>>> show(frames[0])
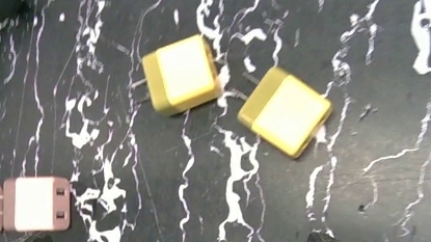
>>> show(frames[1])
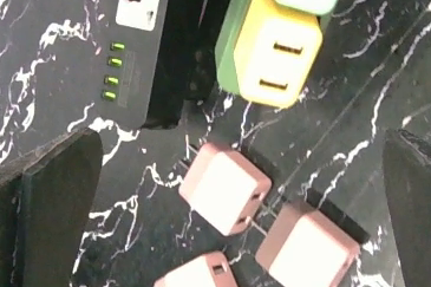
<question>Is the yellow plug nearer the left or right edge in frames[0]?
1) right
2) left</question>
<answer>1)</answer>
